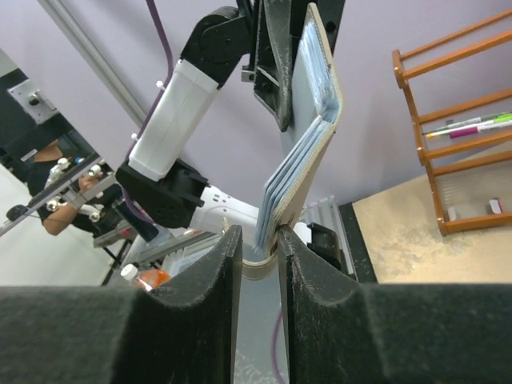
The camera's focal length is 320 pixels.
Estimate the distance between the fingertips and the credit cards at pixel 286,174. Answer in millimetres. The gap from the gripper tips to the credit cards at pixel 286,174 is around 29mm.
